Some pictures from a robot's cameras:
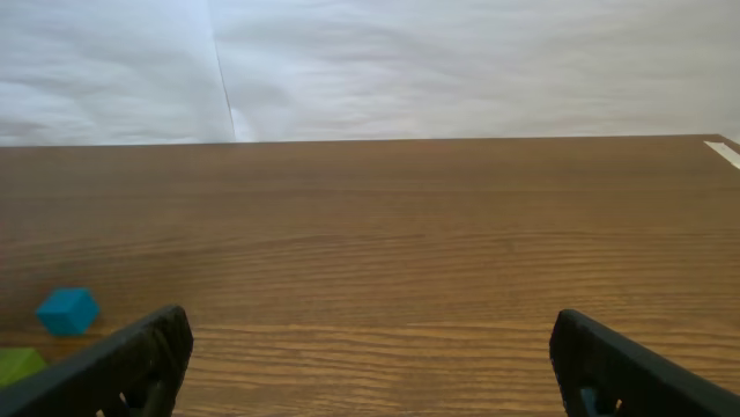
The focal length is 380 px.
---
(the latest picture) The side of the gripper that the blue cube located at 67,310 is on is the left.
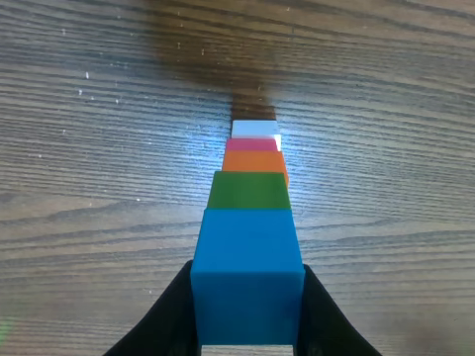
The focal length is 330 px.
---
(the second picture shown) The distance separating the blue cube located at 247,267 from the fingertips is 27 mm.
